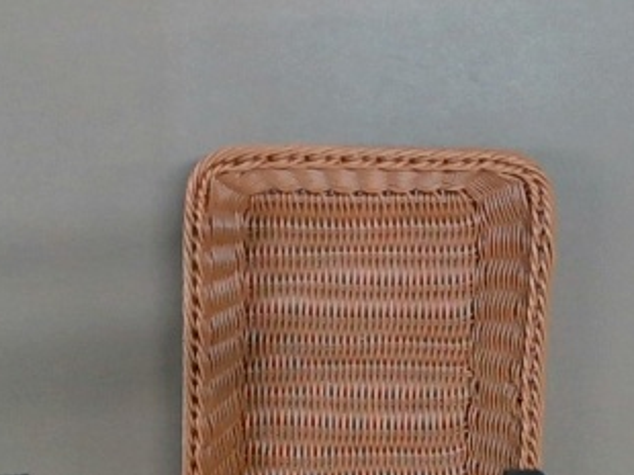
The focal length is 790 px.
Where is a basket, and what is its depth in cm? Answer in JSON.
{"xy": [369, 281], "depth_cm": 57.4}
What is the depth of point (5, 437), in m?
0.586
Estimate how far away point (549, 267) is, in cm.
51.5
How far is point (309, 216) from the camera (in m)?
0.569
